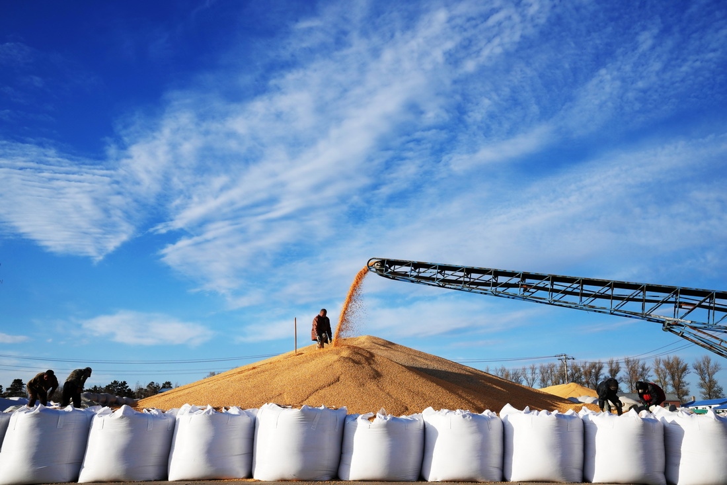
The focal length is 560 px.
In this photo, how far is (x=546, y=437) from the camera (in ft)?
19.4

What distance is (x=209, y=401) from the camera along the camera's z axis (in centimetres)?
895

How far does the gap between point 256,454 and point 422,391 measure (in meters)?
4.06

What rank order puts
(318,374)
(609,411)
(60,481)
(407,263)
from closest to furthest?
(60,481) < (609,411) < (318,374) < (407,263)

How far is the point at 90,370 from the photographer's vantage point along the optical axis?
8930 mm

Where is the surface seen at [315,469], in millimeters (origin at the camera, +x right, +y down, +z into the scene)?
(-490, 2319, 5719)

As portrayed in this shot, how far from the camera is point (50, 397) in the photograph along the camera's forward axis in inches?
387

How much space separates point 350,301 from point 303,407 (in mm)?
7731

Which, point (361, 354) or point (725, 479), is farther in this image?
point (361, 354)

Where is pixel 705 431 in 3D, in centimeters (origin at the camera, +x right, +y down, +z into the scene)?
(368, 203, 601)

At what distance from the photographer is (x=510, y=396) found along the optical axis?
11398 millimetres

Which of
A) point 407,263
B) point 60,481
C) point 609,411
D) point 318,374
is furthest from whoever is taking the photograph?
point 407,263

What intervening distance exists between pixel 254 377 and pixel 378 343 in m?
6.85

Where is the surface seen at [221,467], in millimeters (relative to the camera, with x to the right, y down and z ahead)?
(-1454, 2305, 5734)

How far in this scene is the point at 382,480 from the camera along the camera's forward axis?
19.0 ft

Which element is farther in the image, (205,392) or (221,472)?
(205,392)

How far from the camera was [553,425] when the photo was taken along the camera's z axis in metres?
5.93

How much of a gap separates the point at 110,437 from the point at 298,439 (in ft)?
6.19

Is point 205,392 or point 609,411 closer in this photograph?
point 609,411

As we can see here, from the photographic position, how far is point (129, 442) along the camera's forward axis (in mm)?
5668

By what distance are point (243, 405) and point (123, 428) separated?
287 cm

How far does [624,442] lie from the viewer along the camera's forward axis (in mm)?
5941

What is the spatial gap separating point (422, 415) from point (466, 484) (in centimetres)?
87
